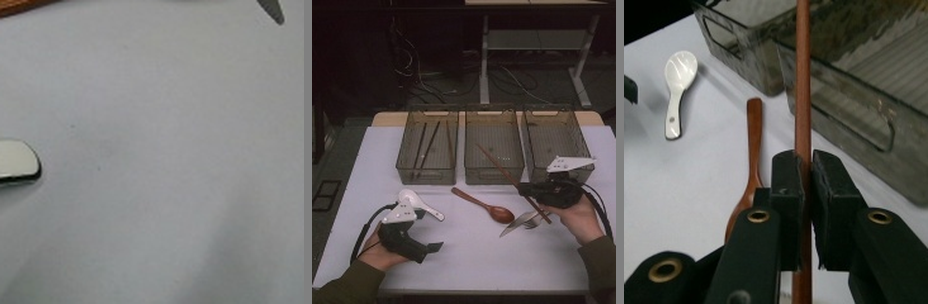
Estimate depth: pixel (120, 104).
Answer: 16.5 cm
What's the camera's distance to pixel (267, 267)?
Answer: 13.6 cm
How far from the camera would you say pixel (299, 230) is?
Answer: 14.7 cm
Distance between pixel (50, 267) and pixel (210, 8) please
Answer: 15.3 cm
